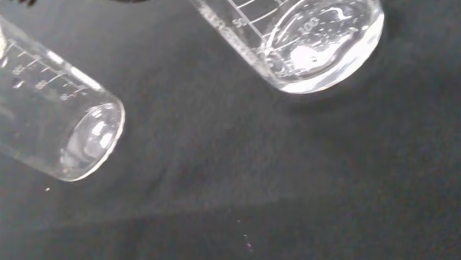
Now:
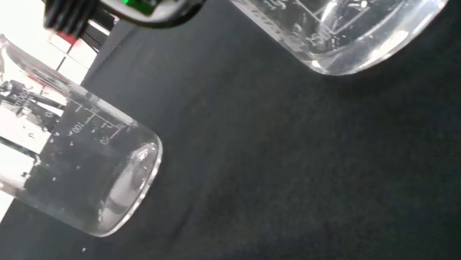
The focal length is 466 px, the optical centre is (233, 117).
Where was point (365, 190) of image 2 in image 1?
[307, 179]
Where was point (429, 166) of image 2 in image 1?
[348, 171]
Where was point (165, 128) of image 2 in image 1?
[122, 90]
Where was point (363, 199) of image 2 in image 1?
[306, 184]
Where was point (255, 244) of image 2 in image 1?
[227, 204]
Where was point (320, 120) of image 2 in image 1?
[274, 122]
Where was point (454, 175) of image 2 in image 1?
[362, 179]
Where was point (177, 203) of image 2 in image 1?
[149, 163]
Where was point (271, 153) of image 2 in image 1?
[235, 139]
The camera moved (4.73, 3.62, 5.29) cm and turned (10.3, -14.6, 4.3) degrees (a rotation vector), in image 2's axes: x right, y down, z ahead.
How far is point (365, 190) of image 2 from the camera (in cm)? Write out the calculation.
In image 1: (307, 179)
Lens distortion: small
Corrected for the turn = (307, 179) rotated by (-10.3, 14.6, -4.3) degrees = (452, 265)
Parallax in x = 452 - 365 = 87 px
Pixels from centre = 452 - 233 = 219 px
Depth = (focal length * move right - pixels from centre * move ahead) / parallax = (466 * 4.73 - 219 * 5.29) / 87 = (2204.18 - 1158.51) / 87 = 1045.67 / 87 = 12.0 cm
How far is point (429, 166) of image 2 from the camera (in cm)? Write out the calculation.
In image 1: (348, 171)
Lens distortion: small
Corrected for the turn = (348, 171) rotated by (-10.3, 14.6, -4.3) degrees = (501, 255)
Parallax in y = 255 - 166 = 89 px
Pixels from centre = 255 - 117 = 138 px
Depth = (focal length * move down - pixels from centre * move ahead) / parallax = (466 * 3.62 - 138 * 5.29) / 89 = (1686.92 - 730.02) / 89 = 956.9 / 89 = 10.8 cm
